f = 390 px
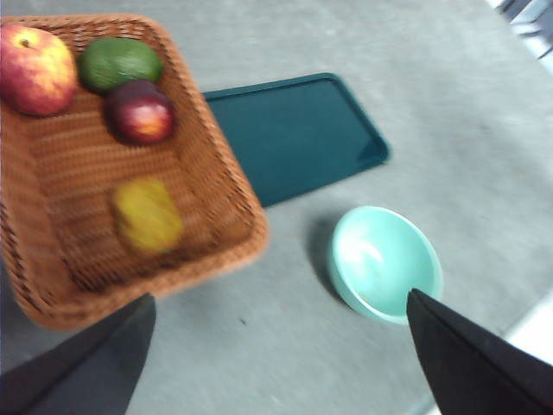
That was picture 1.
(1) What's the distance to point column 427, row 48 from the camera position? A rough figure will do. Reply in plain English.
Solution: 73 centimetres, roughly.
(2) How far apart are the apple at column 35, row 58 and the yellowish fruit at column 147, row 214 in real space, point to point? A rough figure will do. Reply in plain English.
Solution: Straight line: 17 centimetres.
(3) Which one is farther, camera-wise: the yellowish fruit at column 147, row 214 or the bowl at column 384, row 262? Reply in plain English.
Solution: The bowl sits farther back.
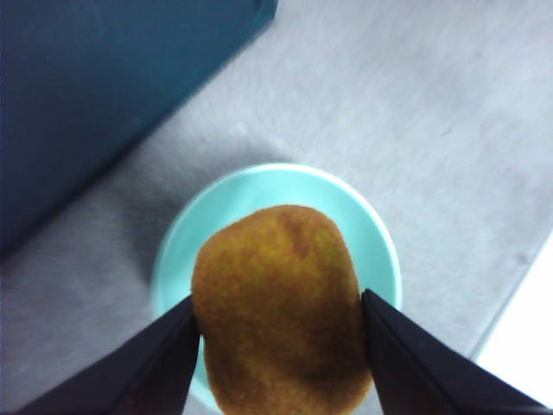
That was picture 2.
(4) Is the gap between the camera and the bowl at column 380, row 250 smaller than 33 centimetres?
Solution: yes
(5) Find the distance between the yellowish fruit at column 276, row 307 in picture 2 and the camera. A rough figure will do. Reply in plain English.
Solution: The depth is 10 centimetres.
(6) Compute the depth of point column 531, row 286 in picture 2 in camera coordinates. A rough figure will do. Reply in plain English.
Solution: Estimated at 29 centimetres.
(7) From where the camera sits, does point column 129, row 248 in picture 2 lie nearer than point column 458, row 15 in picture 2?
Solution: yes
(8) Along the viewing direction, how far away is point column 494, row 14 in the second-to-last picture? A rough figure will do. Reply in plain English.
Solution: Depth: 91 centimetres.
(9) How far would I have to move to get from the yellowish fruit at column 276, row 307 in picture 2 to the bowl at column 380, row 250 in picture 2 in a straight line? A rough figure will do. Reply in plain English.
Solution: The distance is about 13 centimetres.
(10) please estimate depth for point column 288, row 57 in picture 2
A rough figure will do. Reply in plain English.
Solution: I'd say 28 centimetres.
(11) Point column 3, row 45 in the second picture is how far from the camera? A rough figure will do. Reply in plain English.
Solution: It's 23 centimetres away.
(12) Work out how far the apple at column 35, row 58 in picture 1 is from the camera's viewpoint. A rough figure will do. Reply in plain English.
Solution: 33 centimetres or so.
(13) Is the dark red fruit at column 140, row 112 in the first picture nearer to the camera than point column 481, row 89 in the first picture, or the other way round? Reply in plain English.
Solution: It's the dark red fruit at column 140, row 112 in the first picture.
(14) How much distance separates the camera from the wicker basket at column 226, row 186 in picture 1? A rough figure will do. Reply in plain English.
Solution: About 38 centimetres from the camera.
